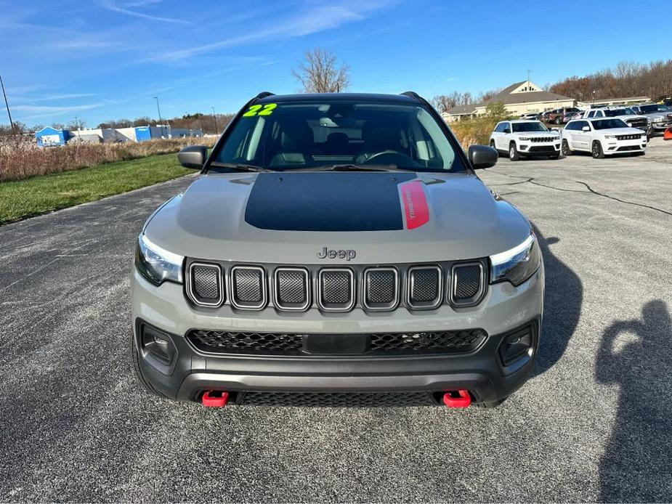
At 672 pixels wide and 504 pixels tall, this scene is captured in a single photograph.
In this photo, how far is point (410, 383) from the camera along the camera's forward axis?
1881 mm

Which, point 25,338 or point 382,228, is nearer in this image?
point 382,228

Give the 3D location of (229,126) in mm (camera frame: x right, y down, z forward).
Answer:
(-826, -976, 3594)

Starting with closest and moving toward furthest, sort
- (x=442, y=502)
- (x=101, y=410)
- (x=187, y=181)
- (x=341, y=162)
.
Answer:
(x=442, y=502)
(x=101, y=410)
(x=341, y=162)
(x=187, y=181)

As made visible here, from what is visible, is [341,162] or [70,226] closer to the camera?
[341,162]

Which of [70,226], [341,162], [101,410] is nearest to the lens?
[101,410]

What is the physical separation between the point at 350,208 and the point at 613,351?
2.24m

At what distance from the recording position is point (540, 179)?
43.1 ft

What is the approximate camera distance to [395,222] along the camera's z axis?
6.79ft

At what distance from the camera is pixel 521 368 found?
2.06 meters

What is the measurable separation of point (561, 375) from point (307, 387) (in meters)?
1.81

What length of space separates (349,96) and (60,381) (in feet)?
9.68

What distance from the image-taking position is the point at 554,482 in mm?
2006

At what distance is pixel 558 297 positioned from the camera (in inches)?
163

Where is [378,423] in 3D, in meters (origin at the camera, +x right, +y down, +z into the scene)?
(0.23, 0.90, 2.42)

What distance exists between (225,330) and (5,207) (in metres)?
10.3

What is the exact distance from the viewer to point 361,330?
6.15 feet

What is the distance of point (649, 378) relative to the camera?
2.78 m

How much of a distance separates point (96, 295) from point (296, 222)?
3167 millimetres

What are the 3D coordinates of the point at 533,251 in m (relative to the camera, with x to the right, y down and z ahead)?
(0.95, 0.00, 2.21)

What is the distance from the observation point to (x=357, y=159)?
3.22 meters

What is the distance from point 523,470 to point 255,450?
4.08 feet

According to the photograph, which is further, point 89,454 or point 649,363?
point 649,363
